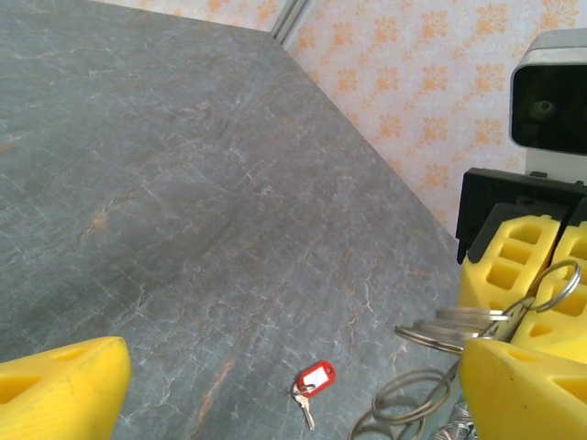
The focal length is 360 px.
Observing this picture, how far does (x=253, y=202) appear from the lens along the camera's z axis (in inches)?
17.31

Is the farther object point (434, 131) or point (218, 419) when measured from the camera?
point (434, 131)

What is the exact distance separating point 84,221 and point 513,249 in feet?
1.023

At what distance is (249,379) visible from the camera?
11.96 inches

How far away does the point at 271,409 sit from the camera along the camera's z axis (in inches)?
11.77

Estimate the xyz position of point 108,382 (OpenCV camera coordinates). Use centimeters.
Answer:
(-4.3, 3.9, 8.6)

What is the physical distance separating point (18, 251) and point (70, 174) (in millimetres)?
89

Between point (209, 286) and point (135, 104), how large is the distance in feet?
0.801

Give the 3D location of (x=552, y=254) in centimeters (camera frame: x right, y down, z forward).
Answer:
(10.7, 1.4, 14.5)

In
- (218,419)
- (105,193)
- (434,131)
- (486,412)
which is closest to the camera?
(486,412)

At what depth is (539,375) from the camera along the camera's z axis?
6.9 centimetres

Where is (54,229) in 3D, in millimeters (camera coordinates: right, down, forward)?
(-189, 7, 289)

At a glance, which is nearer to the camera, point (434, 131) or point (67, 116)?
point (67, 116)

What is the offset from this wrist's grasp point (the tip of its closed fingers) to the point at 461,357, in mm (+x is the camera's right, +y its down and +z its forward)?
(44, 1, 0)

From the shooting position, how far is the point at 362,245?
511 mm

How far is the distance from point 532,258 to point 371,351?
0.288m

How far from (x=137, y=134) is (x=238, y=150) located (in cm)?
13.2

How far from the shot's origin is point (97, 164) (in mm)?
348

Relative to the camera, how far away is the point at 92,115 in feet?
1.250

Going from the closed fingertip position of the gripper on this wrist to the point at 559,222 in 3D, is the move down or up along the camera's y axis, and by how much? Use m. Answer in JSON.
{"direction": "up", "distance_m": 0.034}

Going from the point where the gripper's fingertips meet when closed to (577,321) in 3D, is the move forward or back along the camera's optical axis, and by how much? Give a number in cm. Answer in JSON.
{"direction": "forward", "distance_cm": 2.7}

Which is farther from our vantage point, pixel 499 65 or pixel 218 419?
pixel 499 65

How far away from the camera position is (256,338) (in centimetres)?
33.1

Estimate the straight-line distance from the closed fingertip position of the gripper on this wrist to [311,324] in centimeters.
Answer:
29.1

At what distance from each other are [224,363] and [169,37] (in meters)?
0.501

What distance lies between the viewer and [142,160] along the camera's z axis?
1.256 ft

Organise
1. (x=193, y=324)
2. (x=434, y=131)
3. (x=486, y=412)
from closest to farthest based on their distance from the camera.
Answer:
1. (x=486, y=412)
2. (x=193, y=324)
3. (x=434, y=131)
